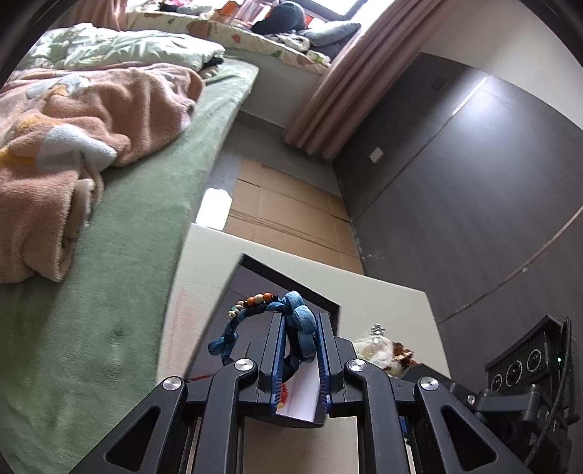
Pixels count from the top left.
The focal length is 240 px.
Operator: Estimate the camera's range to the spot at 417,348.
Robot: ~30.2 cm
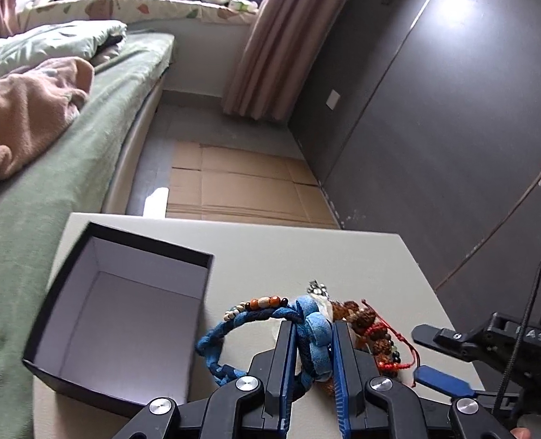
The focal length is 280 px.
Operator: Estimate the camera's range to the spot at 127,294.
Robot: ~20.5 cm
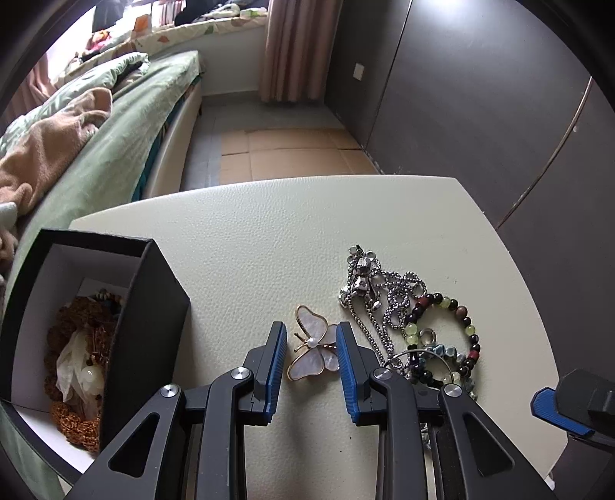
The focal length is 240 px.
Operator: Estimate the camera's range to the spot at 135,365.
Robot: ~6.6 cm
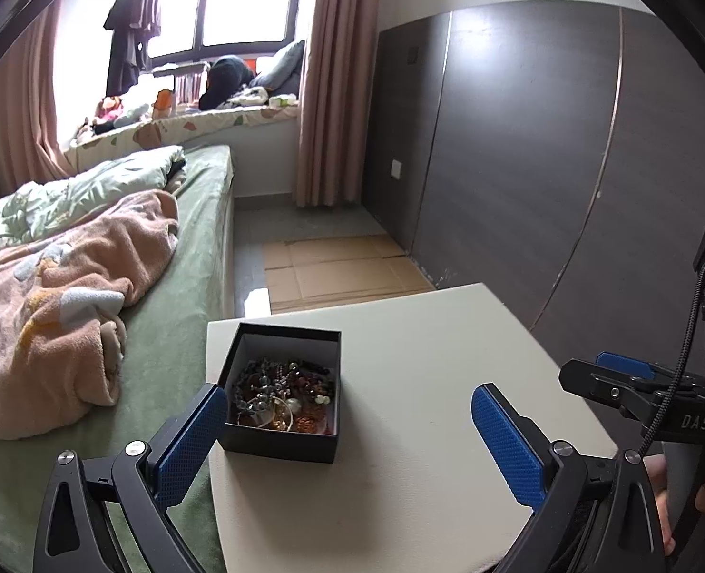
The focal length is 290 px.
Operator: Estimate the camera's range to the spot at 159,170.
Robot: ~64.5 cm
